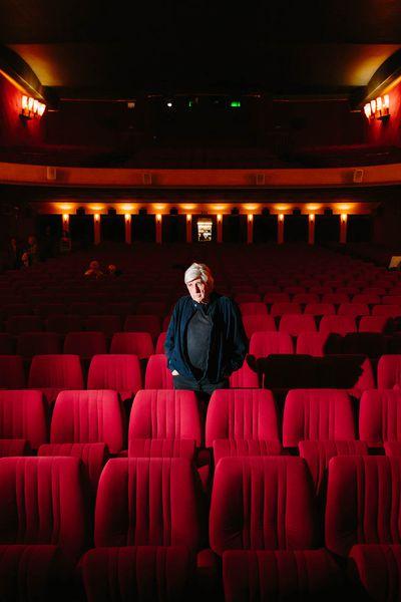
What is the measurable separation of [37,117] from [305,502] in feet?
70.0

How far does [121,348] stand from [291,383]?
1916 millimetres

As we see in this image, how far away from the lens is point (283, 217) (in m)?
21.6

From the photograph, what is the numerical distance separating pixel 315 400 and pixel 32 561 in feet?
7.06

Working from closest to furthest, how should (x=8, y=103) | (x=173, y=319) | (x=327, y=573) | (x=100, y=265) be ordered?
(x=327, y=573) < (x=173, y=319) < (x=100, y=265) < (x=8, y=103)

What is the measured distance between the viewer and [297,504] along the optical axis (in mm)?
2340

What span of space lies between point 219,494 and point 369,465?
2.47ft

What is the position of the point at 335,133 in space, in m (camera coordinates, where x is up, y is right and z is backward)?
(7.85, 6.34, -22.84)

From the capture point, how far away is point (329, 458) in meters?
2.72

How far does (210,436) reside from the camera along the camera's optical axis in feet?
11.0

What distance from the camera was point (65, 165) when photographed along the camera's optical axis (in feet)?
63.9

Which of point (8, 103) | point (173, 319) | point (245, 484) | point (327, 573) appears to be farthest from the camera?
point (8, 103)

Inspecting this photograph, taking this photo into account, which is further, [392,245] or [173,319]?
[392,245]

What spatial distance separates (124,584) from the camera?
1.82 m

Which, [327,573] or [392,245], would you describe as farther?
[392,245]

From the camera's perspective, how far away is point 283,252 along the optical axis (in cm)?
1812

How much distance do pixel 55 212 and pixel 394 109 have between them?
1411 centimetres

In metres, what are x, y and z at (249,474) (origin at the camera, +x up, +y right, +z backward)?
(-0.84, 0.24, -2.36)

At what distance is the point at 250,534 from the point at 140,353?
3.17 m

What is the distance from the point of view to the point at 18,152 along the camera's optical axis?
18.1 meters

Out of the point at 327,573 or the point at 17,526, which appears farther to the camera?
the point at 17,526

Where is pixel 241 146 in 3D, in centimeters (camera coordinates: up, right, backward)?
(751, 198, -2372)

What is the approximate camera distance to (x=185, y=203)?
21047 mm
